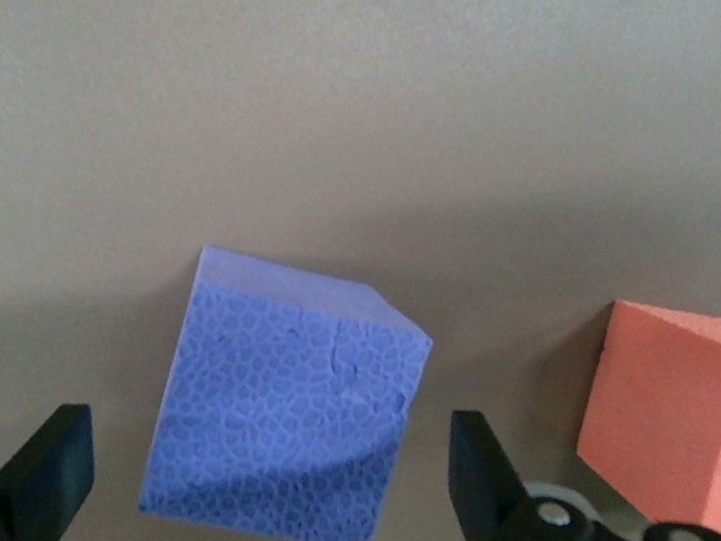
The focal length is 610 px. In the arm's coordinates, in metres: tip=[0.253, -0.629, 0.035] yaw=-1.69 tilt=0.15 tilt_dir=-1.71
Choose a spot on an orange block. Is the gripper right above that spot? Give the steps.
Orange block: at (690, 430)
Going straight down, the gripper lands at: (272, 440)
Offset right in the image ≈ 0.124 m
Offset up in the image ≈ -0.005 m
Image right, in the arm's axes = (cos(yaw), sin(yaw)) = (cos(-1.69), sin(-1.69)) = (-0.119, -0.993)
Image up, in the arm's axes = (-sin(yaw), cos(yaw)) = (0.993, -0.119)
Move = offset right × image right + offset up × image up = 0.124 × (-0.119, -0.993) + (-0.005) × (0.993, -0.119) = (-0.020, -0.123) m
New position = tip + move = (0.253, -0.629) + (-0.020, -0.123) = (0.233, -0.752) m
Length of the move = √((-0.020)² + (-0.123)²) = 0.125 m
Lined up (within 0.02 m)? 0.125 ≥ 0.02, so no
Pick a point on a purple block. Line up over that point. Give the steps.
Purple block: at (282, 394)
Going straight down, the gripper lands at: (272, 440)
Offset right in the image ≈ 0.002 m
Offset up in the image ≈ 0.020 m
Image right, in the arm's axes = (cos(yaw), sin(yaw)) = (cos(-1.69), sin(-1.69)) = (-0.119, -0.993)
Image up, in the arm's axes = (-sin(yaw), cos(yaw)) = (0.993, -0.119)
Move = offset right × image right + offset up × image up = 0.002 × (-0.119, -0.993) + 0.020 × (0.993, -0.119) = (0.020, -0.004) m
New position = tip + move = (0.253, -0.629) + (0.020, -0.004) = (0.273, -0.633) m
Length of the move = √(0.020² + (-0.004)²) = 0.02040 m
Lined up to begin with (within 0.02 m)? 0.02040 ≥ 0.02, so no
